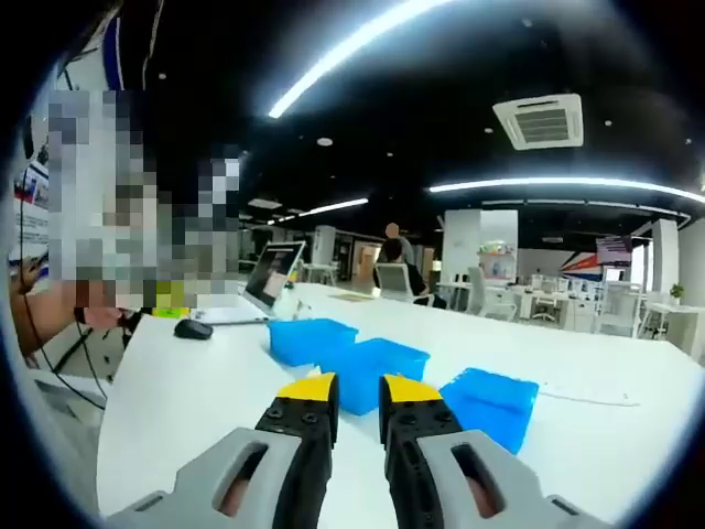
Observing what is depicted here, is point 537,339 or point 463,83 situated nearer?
point 537,339

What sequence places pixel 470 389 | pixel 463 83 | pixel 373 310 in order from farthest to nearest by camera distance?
pixel 463 83 > pixel 373 310 > pixel 470 389

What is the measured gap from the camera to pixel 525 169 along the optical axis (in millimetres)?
2543

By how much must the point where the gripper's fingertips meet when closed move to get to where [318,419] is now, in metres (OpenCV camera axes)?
(-0.025, -0.004, -0.063)

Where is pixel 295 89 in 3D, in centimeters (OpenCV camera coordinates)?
(-60.6, -170.3, 170.2)

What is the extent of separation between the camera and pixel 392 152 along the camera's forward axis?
3108 mm

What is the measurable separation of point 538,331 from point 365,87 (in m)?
2.406

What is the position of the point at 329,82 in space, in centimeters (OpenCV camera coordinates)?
(-28.6, -183.5, 176.3)

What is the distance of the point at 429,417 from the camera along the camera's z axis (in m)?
0.068

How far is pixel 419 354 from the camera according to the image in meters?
0.379

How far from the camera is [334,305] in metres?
1.009

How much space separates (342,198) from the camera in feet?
15.333

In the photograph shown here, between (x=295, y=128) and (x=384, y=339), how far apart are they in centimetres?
313.9

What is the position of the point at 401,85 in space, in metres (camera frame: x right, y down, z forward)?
(0.411, -1.737, 1.703)

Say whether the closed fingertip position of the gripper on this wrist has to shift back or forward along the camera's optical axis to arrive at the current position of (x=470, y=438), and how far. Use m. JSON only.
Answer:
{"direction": "back", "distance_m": 0.078}

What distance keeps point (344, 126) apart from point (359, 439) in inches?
121.45

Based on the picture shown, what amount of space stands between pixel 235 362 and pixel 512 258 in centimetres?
402.6

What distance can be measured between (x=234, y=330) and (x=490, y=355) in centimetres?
65.4

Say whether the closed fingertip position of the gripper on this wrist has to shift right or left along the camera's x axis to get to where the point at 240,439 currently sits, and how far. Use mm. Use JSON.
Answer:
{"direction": "left", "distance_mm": 45}

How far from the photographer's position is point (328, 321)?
22.13 inches

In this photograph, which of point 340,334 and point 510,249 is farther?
point 510,249

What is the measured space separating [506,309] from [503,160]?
2036mm

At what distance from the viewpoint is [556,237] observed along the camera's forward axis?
3.526 meters

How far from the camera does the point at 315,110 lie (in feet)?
7.458

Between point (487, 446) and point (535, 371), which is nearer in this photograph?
point (487, 446)

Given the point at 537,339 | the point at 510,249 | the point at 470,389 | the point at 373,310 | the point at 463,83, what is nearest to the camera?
the point at 470,389

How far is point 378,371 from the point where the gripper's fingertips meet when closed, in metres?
0.307
